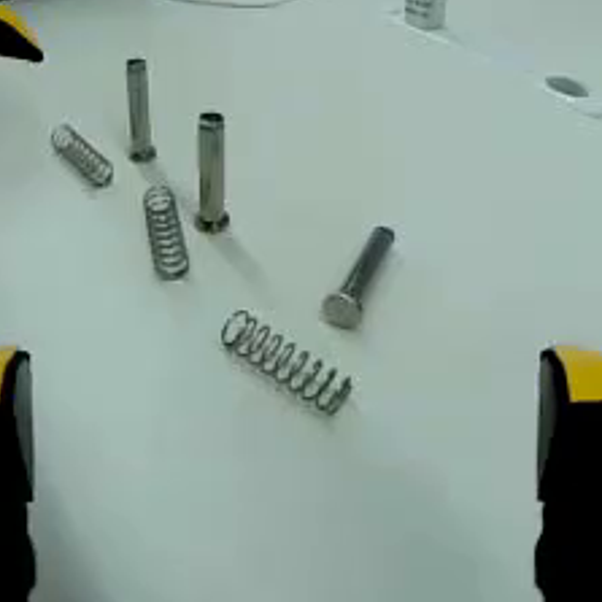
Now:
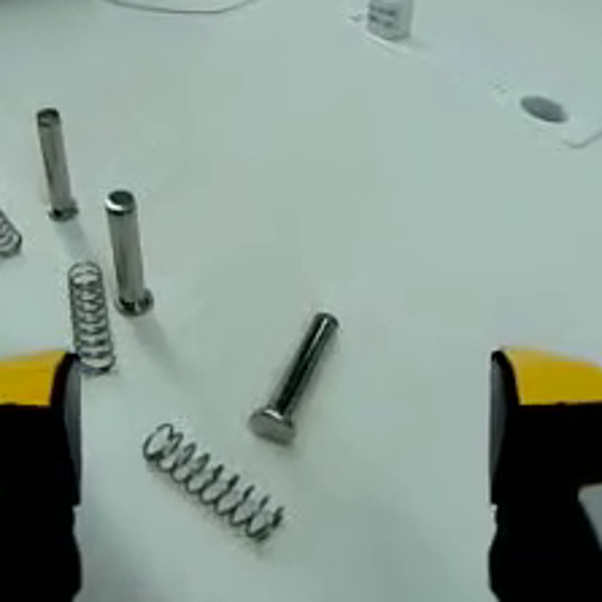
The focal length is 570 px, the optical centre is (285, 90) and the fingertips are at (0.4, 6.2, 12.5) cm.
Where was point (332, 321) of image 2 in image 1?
[389, 233]
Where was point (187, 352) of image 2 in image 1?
[258, 259]
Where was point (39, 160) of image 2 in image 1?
[124, 108]
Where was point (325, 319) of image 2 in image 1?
[383, 231]
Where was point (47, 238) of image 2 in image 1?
[130, 175]
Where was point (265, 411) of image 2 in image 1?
[338, 295]
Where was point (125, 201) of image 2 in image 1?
[217, 121]
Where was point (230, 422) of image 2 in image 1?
[300, 313]
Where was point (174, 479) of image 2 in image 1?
[249, 362]
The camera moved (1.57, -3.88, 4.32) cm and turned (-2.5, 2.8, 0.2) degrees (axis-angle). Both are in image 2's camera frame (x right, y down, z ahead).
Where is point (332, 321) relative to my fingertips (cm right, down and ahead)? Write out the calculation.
In image 1: (389, 233)
Lens distortion: too large to triangulate
Depth by eye ≈ 21.5 cm
Right of the camera ≈ 1.9 cm
Down from the camera ≈ 9.3 cm
Offset = (right, down, depth) − fingertips = (1.9, 9.3, 21.5) − (0.4, 6.2, 12.5) = (1.5, 3.1, 9.0) cm
Between the fingers? no
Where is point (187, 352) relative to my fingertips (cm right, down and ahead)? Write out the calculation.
In image 1: (258, 259)
Lens distortion: too large to triangulate
Depth by eye ≈ 20.7 cm
Right of the camera ≈ -3.9 cm
Down from the camera ≈ 10.4 cm
Offset = (right, down, depth) − fingertips = (-3.9, 10.4, 20.7) − (0.4, 6.2, 12.5) = (-4.3, 4.2, 8.2) cm
Between the fingers? no
